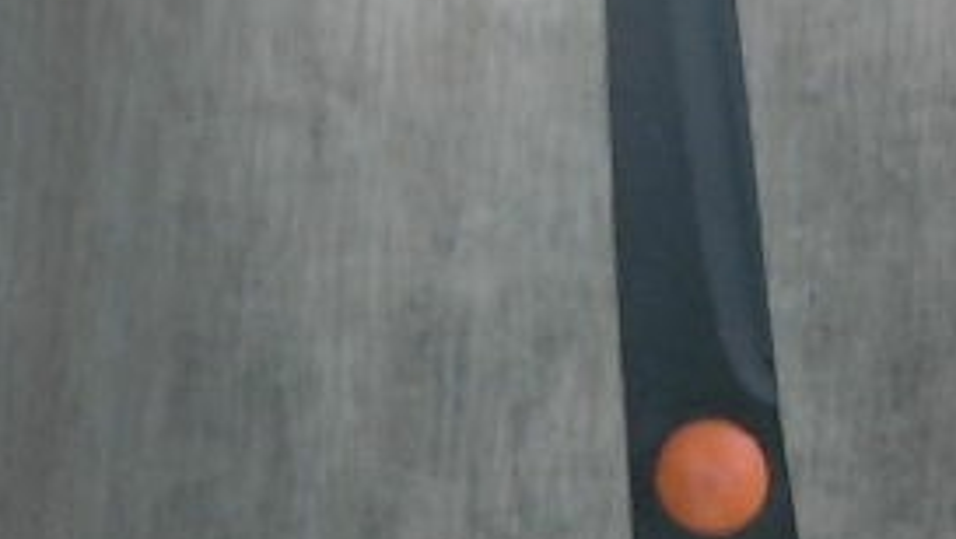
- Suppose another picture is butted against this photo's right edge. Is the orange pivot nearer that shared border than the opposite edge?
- Yes
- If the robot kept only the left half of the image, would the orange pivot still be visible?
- No
